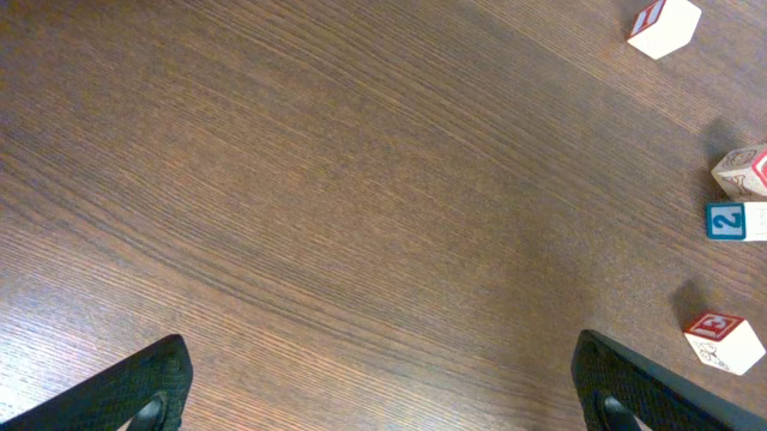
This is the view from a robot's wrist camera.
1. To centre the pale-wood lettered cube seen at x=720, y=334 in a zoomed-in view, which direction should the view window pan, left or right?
right
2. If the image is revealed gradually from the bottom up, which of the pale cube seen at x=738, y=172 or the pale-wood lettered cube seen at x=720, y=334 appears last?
the pale cube
